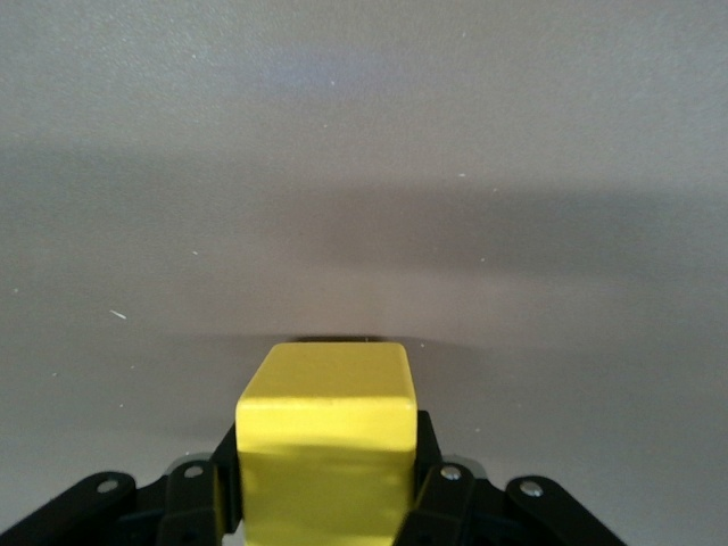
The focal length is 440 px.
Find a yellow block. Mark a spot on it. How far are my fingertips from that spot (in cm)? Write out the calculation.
Where the fingertips would meet: pixel (337, 435), depth: about 16.4 cm
Yellow block: pixel (327, 410), depth: about 12.8 cm
Forward = object depth - fingertip depth = 12.8 - 16.4 = -3.6 cm
Right of the fingertips: about -0.1 cm
Down from the fingertips: about -2.0 cm
Straight-line distance = sqrt(forward^2 + right^2 + down^2) = sqrt((-3.6)^2 + (-0.1)^2 + (-2.0)^2) = 4.1 cm
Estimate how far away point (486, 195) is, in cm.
16.0
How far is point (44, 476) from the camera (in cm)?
20.2
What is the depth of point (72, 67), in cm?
14.8
